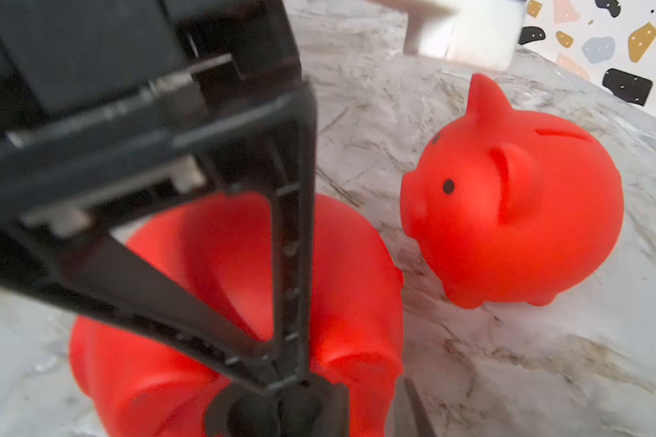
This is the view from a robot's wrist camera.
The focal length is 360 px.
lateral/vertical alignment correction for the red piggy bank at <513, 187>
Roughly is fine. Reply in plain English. 58 mm to the right and 23 mm up, then it's aligned.
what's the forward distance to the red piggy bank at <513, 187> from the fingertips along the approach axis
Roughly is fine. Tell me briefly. About 74 mm, forward only.
